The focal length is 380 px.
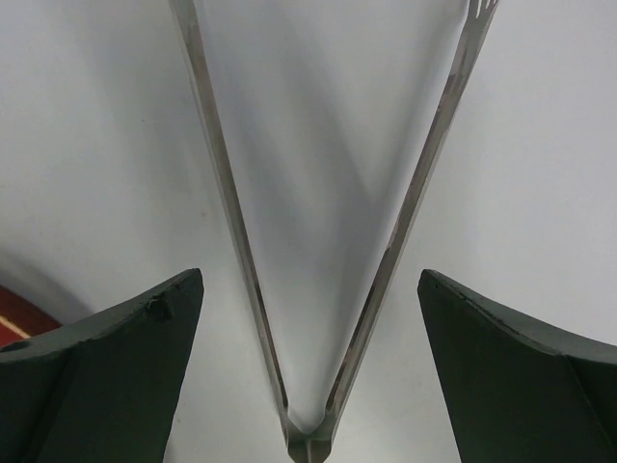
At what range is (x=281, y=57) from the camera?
0.16m

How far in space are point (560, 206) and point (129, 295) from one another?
21.4cm

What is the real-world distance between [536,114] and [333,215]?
10.4cm

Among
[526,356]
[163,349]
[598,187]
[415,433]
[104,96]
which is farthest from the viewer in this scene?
[415,433]

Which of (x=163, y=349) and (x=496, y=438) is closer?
(x=496, y=438)

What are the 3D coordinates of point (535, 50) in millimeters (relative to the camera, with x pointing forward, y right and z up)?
(165, 99, 81)

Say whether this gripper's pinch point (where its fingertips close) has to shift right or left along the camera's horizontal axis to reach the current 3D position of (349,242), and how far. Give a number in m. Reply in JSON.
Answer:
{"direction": "right", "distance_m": 0.019}

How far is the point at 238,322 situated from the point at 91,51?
0.14 meters

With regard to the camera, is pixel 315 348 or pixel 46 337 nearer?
pixel 46 337

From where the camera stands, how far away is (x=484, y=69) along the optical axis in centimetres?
16.5

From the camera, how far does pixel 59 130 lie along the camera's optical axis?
161mm

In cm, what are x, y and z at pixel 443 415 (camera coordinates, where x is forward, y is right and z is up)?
(20.8, 7.3, -10.1)

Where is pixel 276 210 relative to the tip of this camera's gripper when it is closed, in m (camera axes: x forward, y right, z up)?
(0.025, -0.016, 0.028)

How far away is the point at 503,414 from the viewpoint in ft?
0.28

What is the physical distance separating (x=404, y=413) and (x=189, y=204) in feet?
0.52

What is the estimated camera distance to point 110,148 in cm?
16.4

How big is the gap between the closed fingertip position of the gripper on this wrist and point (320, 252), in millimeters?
33

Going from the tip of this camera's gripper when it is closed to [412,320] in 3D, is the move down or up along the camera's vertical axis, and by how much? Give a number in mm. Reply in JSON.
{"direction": "down", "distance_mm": 27}

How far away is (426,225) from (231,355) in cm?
11.7

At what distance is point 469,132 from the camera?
17.2 centimetres

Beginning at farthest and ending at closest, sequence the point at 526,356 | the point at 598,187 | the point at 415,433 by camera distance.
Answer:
the point at 415,433, the point at 598,187, the point at 526,356

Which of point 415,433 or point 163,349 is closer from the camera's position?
point 163,349

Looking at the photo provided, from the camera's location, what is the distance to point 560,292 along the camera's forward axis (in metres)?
0.19

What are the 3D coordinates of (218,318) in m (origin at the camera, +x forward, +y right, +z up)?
(0.186, -0.047, -0.042)

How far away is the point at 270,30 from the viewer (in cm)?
15.6

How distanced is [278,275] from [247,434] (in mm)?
94

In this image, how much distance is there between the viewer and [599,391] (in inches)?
2.22
